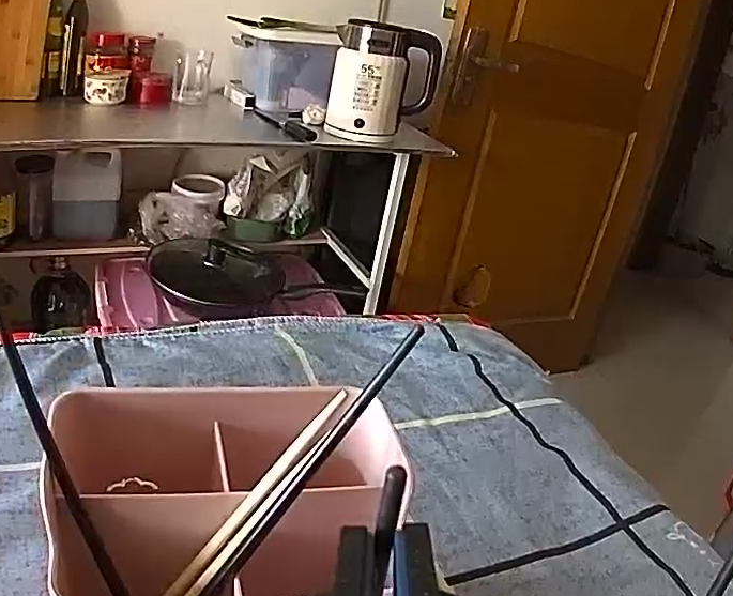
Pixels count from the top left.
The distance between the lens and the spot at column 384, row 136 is 1.285 m.
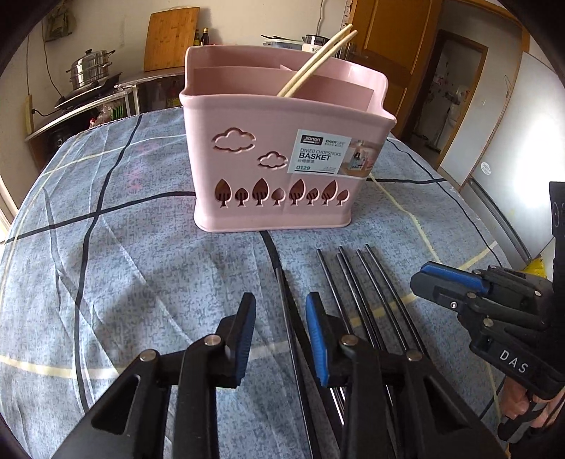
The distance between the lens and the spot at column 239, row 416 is 0.091 m.
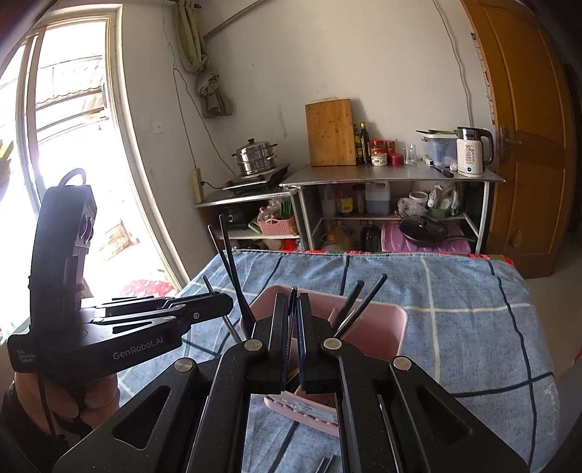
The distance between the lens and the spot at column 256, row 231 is 1.381 m.
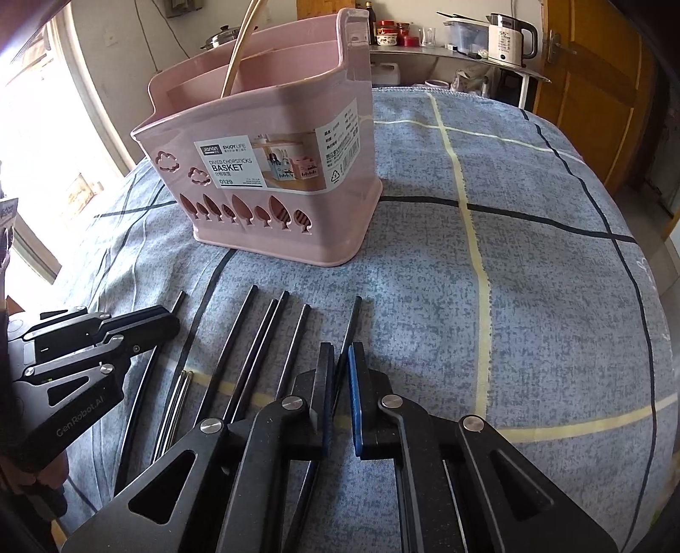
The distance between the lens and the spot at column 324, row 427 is 0.067 m.
